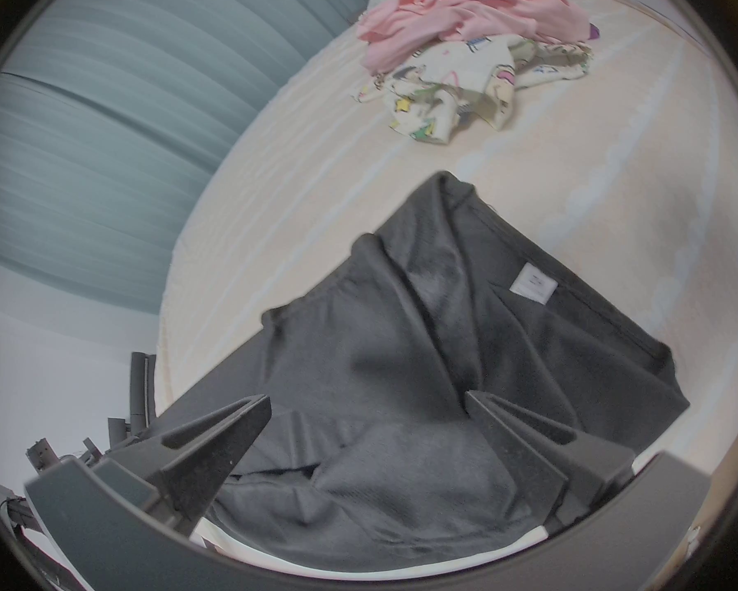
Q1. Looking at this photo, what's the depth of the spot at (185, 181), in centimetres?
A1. 99.7 centimetres

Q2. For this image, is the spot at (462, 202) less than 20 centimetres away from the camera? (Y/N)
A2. Y

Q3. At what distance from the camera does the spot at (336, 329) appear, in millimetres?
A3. 165 millimetres

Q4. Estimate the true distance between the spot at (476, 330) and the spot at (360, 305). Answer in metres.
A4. 0.082 metres

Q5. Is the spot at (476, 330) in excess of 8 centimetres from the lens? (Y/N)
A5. Y

